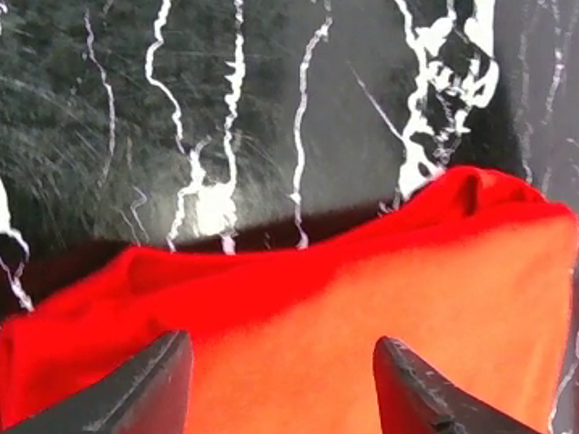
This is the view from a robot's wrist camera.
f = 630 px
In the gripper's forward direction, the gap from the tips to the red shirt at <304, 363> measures 15 mm.
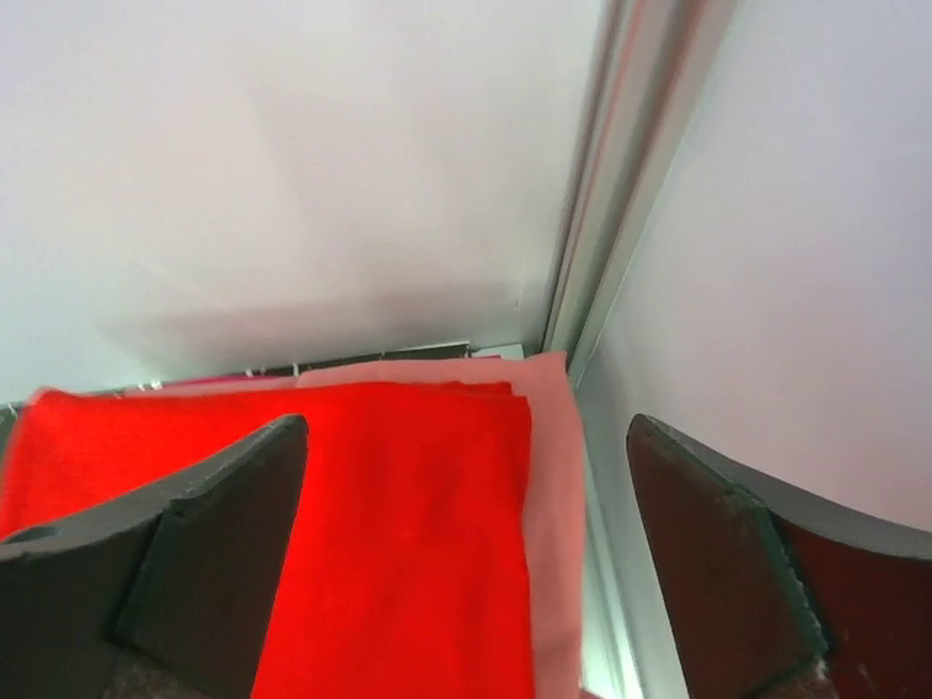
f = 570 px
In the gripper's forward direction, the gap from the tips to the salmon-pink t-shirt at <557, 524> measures 31 mm.
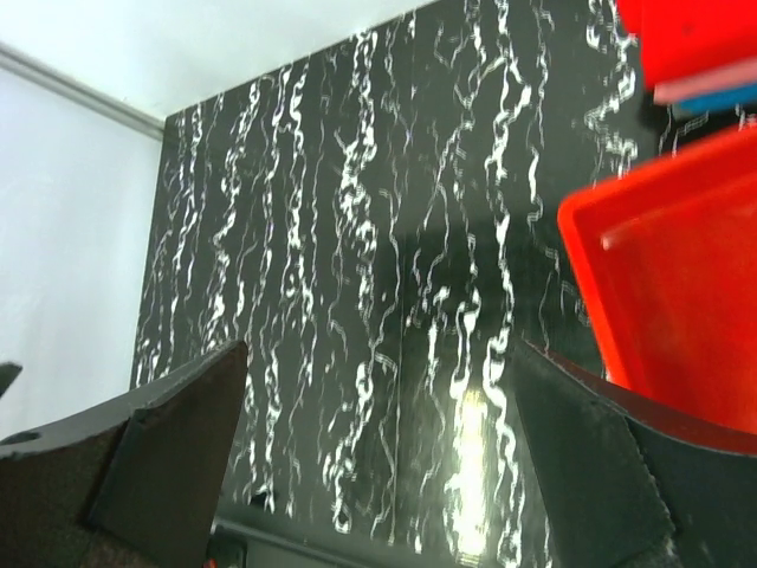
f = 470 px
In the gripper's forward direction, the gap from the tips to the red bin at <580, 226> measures 229 mm.
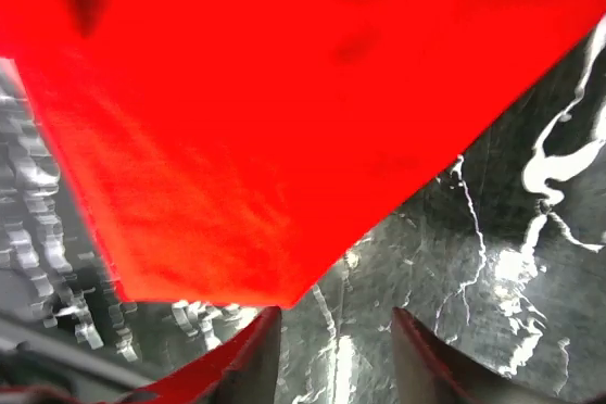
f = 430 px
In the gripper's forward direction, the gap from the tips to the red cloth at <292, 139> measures 79 mm.
